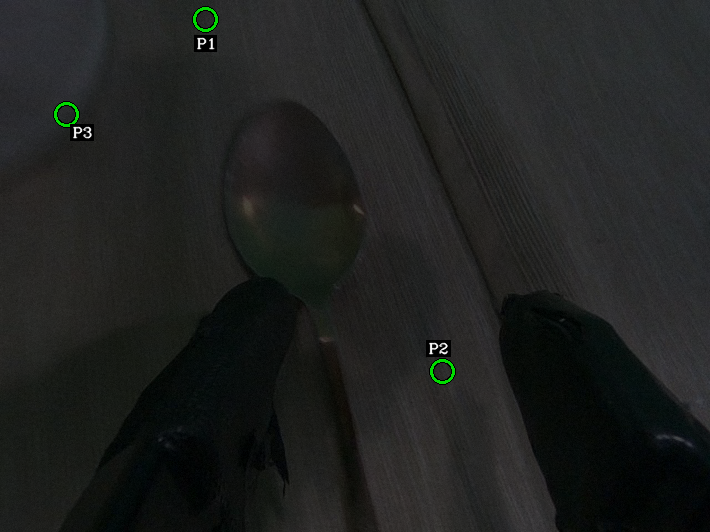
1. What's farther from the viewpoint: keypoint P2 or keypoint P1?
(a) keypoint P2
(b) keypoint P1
(b) keypoint P1
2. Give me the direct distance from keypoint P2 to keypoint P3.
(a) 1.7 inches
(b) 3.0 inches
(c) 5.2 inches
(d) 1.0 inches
(c) 5.2 inches
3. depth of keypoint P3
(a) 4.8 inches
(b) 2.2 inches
(a) 4.8 inches
